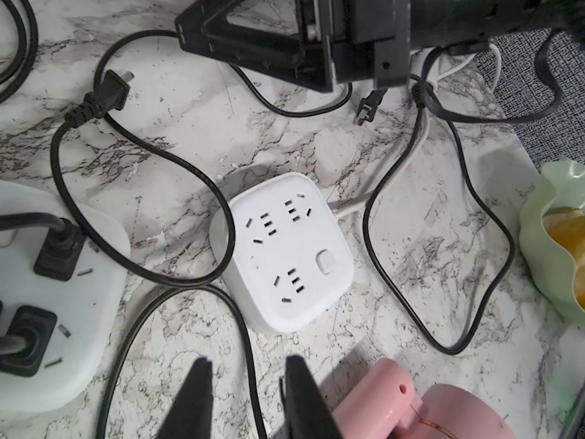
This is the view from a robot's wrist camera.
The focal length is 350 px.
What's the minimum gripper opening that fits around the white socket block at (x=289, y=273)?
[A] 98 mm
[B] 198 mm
A
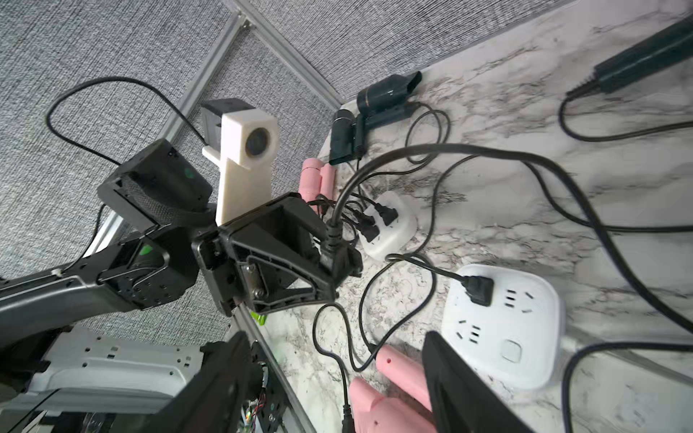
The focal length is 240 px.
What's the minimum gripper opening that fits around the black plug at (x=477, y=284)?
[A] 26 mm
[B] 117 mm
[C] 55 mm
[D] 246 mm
A
